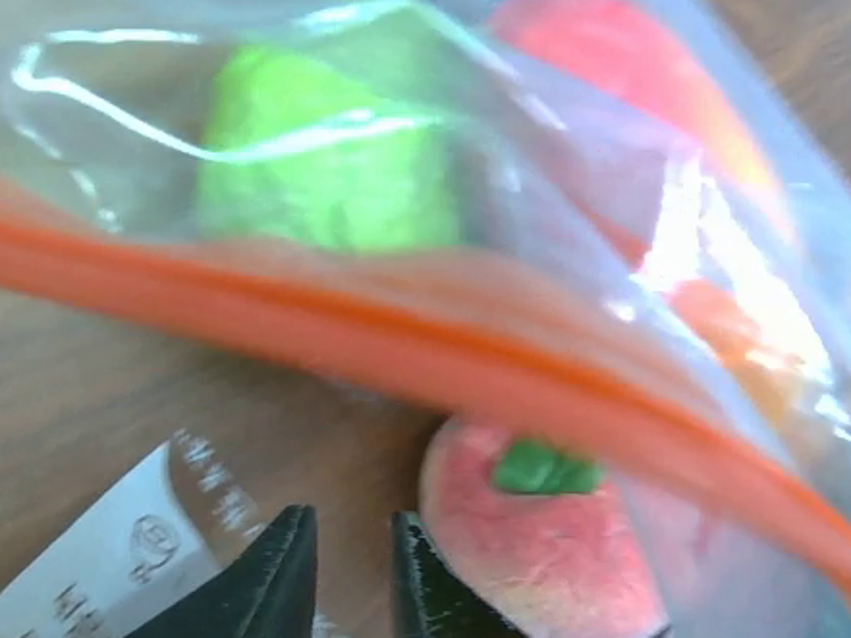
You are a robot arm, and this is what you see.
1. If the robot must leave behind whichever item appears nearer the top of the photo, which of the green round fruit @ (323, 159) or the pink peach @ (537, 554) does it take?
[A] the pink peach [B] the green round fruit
A
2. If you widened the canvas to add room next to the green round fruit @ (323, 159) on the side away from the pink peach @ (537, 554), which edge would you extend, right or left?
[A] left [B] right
A
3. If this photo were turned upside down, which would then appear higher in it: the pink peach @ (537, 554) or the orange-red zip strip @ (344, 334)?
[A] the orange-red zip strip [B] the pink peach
B
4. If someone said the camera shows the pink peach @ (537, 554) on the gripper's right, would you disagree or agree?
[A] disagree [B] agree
B
